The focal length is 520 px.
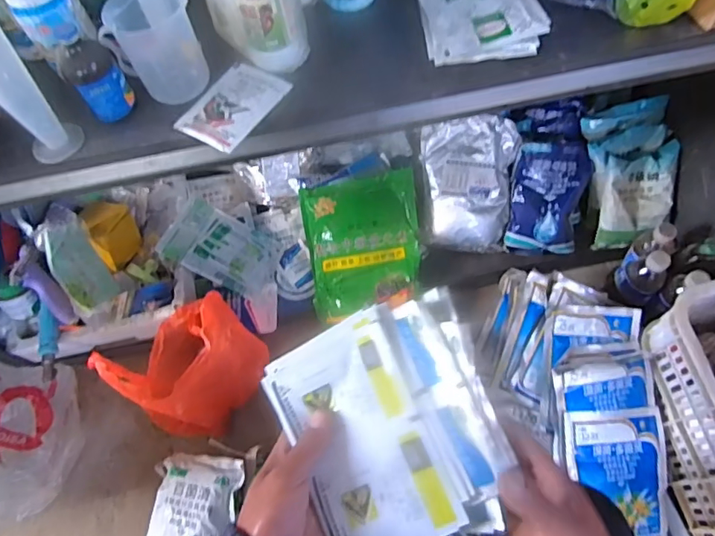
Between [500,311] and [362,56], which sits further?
[500,311]

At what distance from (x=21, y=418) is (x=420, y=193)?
80.9 cm

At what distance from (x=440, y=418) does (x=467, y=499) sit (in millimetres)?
63

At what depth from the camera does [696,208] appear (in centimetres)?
92.1

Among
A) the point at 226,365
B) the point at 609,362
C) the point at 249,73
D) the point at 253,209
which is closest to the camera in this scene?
the point at 249,73

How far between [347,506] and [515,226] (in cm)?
69.5

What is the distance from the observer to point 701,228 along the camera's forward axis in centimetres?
90.8

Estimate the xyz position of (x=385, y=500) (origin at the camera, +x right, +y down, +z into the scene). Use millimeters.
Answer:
(23, 188, 421)

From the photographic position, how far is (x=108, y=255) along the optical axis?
2.986ft

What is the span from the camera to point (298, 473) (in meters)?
0.42

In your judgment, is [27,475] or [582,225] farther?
[582,225]

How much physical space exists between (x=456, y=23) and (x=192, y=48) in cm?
28.4

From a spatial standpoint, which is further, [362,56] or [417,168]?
[417,168]

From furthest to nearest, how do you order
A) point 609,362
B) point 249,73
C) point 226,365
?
1. point 226,365
2. point 609,362
3. point 249,73

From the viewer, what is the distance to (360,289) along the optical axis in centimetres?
97.7

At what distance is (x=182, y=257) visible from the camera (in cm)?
96.9

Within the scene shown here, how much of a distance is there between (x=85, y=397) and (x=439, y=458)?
0.86 m

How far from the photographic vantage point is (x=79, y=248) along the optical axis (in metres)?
0.86

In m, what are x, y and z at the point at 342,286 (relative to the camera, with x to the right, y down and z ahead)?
(-0.029, 0.036, 0.986)

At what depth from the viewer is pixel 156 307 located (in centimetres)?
93.2

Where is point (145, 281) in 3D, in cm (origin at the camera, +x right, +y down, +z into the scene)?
(-38.6, 2.4, 94.7)

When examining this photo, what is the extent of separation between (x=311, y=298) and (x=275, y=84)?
0.53m

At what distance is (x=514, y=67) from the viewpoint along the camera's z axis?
1.798 ft
